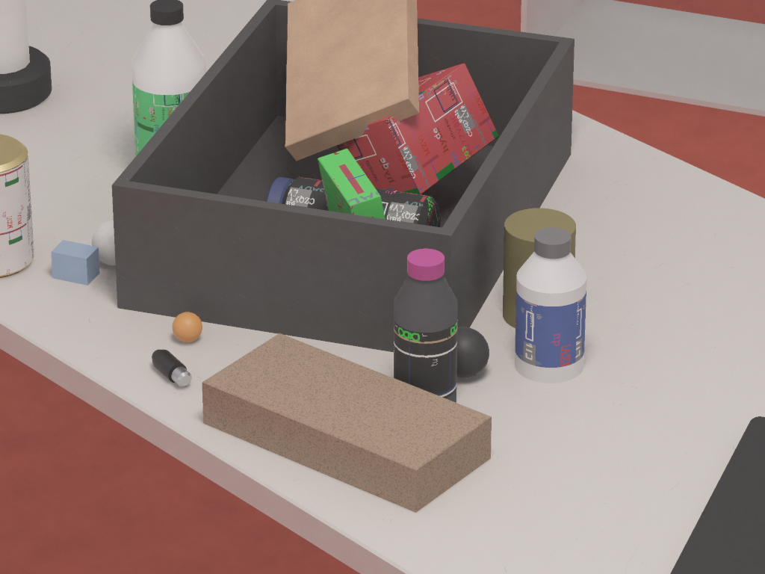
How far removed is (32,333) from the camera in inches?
110.15

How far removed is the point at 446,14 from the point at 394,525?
7.831 feet

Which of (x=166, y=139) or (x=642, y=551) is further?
(x=166, y=139)

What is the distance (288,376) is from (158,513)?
1.06 m

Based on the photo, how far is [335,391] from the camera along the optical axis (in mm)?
2636

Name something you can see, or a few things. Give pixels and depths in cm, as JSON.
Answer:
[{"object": "box", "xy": [347, 69], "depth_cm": 292.5}]

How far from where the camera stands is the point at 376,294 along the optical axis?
2747 millimetres

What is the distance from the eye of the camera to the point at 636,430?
104.76 inches

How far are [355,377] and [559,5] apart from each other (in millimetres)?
2179

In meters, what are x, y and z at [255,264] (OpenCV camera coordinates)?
(-0.108, -0.019, 2.771)

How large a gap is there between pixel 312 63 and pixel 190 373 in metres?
0.36

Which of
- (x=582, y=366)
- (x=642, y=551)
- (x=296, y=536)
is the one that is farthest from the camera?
(x=296, y=536)

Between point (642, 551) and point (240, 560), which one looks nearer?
point (642, 551)

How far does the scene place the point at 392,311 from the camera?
108.28 inches

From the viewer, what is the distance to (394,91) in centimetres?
287.4

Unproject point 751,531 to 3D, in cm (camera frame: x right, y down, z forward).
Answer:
(28.2, 18.7, 251.1)

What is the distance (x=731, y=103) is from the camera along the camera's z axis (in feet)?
15.00

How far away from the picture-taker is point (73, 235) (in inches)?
116.15
